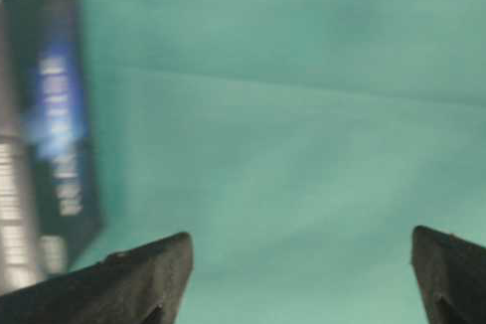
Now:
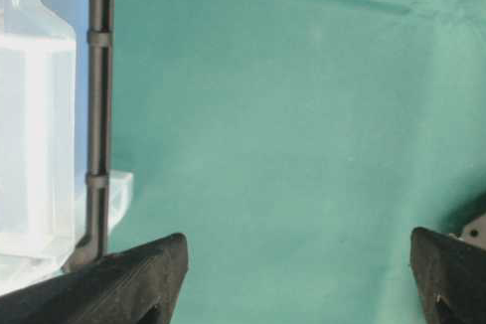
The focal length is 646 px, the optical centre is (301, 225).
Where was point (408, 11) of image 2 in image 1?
out of view
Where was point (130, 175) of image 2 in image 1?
out of view
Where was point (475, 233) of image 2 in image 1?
out of view
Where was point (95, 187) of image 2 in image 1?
out of view
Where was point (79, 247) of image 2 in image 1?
out of view
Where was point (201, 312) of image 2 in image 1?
[365, 23]
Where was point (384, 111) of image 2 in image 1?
out of view
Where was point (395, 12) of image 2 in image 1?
out of view
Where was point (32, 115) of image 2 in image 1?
out of view
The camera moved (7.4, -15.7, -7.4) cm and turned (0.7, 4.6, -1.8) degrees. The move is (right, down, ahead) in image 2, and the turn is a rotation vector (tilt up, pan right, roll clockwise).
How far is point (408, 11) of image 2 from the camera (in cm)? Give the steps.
In image 1: out of view, so can't triangulate
Estimated depth ≈ 34.3 cm
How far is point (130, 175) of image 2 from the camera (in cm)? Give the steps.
In image 1: out of view, so can't triangulate
Estimated depth ≈ 37.3 cm
